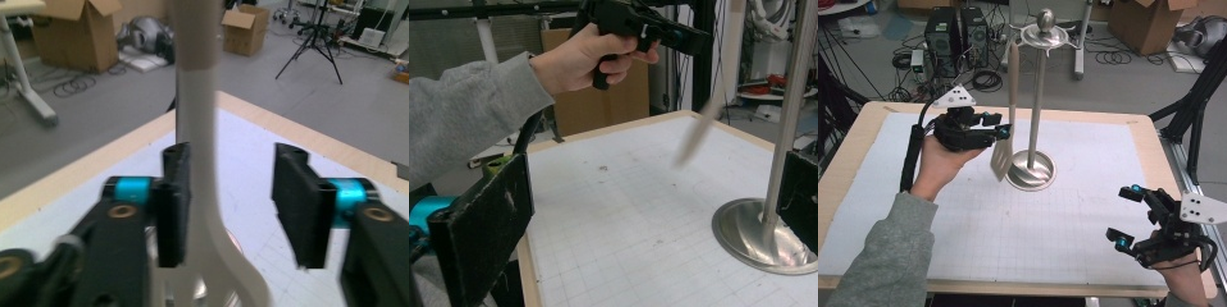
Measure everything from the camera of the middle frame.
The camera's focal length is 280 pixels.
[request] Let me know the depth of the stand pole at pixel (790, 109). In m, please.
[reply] 0.291 meters
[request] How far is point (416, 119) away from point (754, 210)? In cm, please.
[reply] 44.7 centimeters
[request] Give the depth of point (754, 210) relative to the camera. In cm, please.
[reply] 39.4 centimeters
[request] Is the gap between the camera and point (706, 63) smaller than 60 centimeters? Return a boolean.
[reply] false
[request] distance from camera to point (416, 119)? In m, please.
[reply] 0.312 meters
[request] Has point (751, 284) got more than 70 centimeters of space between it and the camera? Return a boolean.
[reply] false
